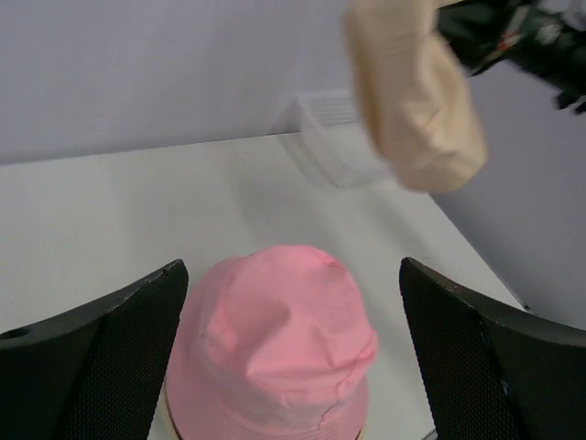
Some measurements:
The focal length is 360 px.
Question: Is it the spot at column 404, row 113 or the spot at column 564, row 261 that's closer to the camera?
Answer: spot at column 404, row 113

Question: The spot at column 524, row 378: more than 3 cm from the lens or not?
Answer: Yes.

Question: Depth estimate for the spot at column 450, row 367, please. I need it in cm. No need to be exact. Number only.
Answer: 10

